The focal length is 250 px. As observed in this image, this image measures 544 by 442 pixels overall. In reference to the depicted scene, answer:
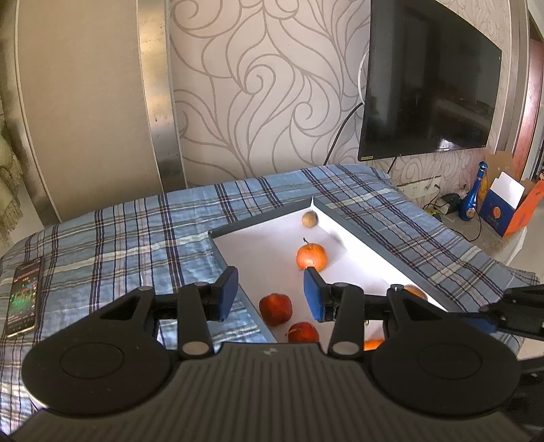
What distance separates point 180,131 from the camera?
0.519 meters

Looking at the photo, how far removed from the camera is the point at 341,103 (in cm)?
62.5

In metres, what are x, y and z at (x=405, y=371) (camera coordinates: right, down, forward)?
(0.033, 0.039, 0.047)

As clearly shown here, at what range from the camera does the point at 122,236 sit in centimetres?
36.4

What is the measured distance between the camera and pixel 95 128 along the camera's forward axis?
395mm

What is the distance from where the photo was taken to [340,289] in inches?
3.93

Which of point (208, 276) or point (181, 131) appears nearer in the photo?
point (208, 276)

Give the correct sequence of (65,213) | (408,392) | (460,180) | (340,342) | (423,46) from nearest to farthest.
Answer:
(408,392) < (340,342) < (65,213) < (423,46) < (460,180)

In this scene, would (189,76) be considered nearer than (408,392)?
No

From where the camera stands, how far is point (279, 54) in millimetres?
500

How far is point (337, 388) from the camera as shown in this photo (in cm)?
4.5

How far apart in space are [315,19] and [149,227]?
58.2 cm

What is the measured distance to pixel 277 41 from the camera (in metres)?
0.481

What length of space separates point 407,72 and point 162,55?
0.601 meters

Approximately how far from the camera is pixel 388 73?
522 mm

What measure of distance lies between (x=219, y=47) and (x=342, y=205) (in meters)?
0.411

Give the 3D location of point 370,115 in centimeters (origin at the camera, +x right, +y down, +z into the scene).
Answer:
(25.1, -25.0, 57.6)

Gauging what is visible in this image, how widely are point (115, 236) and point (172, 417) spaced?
403mm

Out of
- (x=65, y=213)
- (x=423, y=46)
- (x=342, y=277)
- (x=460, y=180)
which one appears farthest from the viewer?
(x=460, y=180)

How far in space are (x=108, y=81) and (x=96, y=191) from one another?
0.778 feet

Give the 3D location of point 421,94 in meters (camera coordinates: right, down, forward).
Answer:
(0.443, -0.354, 0.596)

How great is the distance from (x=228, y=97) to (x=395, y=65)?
43.3 cm
